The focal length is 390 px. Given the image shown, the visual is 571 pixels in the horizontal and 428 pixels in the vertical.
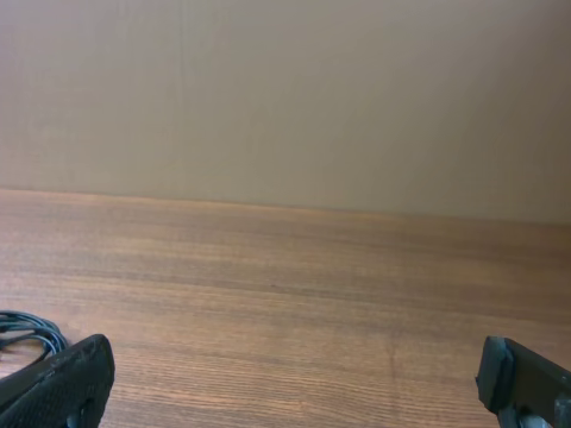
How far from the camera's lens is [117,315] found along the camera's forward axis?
0.389 metres

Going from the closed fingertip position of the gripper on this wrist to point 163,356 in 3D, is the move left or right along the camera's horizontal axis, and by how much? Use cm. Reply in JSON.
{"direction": "left", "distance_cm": 11.0}

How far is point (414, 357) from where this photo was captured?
1.129 feet

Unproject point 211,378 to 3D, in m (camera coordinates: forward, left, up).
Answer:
(0.320, 0.061, -0.136)

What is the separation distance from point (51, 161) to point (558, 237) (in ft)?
2.684

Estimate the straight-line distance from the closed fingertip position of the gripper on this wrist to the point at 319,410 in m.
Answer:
0.231

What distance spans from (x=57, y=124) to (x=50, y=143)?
0.122ft

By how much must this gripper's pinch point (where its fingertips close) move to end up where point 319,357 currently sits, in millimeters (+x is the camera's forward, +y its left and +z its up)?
(248, -26, -93)

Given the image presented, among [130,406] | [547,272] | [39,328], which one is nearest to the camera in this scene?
[130,406]

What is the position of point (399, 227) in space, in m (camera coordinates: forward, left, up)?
(0.580, -0.173, -0.021)

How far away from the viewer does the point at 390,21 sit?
0.509 m

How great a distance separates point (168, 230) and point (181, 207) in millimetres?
81

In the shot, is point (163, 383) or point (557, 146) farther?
point (557, 146)

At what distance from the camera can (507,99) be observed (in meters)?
0.534

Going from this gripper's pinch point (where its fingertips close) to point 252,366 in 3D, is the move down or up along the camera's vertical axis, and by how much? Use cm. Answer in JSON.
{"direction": "down", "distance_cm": 9.7}

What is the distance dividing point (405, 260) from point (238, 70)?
1.162ft

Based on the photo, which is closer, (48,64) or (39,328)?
(39,328)

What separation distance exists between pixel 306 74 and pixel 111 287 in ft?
1.236

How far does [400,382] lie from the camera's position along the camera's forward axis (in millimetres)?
318

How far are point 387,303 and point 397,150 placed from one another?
0.266 metres

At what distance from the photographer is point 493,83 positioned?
527mm

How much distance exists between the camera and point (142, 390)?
1.014 feet

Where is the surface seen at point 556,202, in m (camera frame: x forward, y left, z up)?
(0.591, -0.432, 0.018)

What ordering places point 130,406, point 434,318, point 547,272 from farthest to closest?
point 547,272 > point 434,318 > point 130,406

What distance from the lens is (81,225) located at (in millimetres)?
565

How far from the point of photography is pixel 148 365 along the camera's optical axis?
0.332 m
